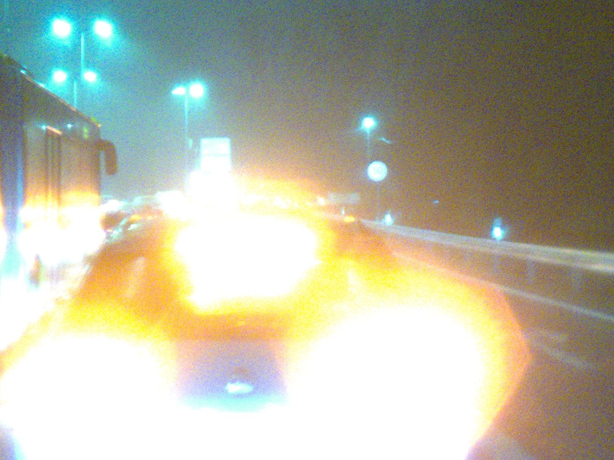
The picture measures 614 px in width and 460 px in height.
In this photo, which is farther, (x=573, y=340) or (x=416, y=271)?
(x=573, y=340)

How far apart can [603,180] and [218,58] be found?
118ft

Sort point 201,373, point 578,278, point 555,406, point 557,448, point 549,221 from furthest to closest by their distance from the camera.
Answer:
point 549,221 > point 578,278 > point 555,406 > point 557,448 > point 201,373

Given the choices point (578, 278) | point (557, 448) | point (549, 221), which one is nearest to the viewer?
point (557, 448)

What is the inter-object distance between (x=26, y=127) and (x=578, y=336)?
24.2 ft

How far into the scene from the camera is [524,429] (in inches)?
422

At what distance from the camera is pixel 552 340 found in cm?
1781

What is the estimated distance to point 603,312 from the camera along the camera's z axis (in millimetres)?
22024

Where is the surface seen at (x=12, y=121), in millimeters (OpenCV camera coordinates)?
(-2660, -977, 13892)

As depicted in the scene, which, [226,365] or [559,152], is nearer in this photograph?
[226,365]

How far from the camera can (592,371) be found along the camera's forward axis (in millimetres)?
14610

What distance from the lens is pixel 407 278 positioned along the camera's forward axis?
19.1 feet

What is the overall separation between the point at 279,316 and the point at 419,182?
58.3m

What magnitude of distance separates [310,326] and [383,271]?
41cm

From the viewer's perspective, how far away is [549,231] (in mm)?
48544

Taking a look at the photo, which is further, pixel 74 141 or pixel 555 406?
pixel 74 141

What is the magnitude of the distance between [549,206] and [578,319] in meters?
28.2

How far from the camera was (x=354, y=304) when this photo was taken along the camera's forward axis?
5429 mm

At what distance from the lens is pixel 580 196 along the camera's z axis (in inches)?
1830

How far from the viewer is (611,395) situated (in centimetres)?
1277

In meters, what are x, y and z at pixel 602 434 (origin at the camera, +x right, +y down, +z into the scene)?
(2.01, 1.38, 10.58)

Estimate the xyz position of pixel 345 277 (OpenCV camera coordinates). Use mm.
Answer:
(141, 172, 5656)

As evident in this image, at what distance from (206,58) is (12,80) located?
342 inches
